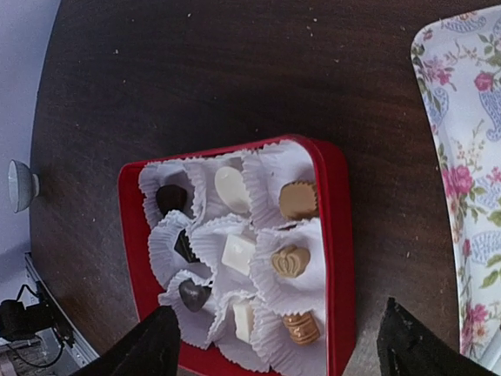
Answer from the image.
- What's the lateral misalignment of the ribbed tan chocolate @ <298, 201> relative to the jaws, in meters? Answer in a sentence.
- The TCP must translate sideways to align with the ribbed tan chocolate @ <298, 201>, by 0.015 m right.
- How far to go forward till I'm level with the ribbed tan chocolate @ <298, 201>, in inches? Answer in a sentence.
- The approach-axis offset between the TCP and the ribbed tan chocolate @ <298, 201> is 4.2 in.
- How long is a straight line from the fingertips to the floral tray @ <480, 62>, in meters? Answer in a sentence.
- The separation between the fingertips and the floral tray @ <480, 62> measures 0.191 m.
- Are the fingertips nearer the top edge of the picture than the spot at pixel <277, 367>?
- Yes.
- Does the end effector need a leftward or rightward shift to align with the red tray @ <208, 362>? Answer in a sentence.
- In this image, the red tray @ <208, 362> sits on the gripper's left.
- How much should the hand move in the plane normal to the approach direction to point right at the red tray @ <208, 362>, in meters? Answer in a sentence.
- Aligning the claw with the red tray @ <208, 362> in the gripper's own frame takes 0.059 m left and 0.158 m down.
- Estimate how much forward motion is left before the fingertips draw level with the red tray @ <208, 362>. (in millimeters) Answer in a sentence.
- The forward distance from the fingertips along the gripper's axis to the red tray @ <208, 362> is 65 mm.
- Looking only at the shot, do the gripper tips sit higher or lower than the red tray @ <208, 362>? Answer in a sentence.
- The gripper tips are higher in the shot.
